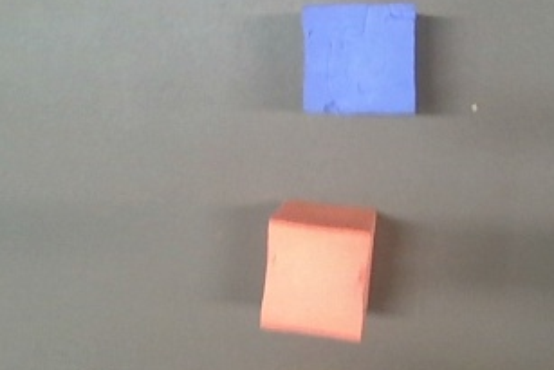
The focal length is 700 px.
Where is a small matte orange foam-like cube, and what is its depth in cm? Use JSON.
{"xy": [318, 266], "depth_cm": 39.4}
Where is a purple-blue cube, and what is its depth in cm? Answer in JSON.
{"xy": [358, 44], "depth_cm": 37.7}
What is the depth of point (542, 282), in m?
0.448
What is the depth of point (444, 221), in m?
0.447
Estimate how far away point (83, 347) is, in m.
0.475
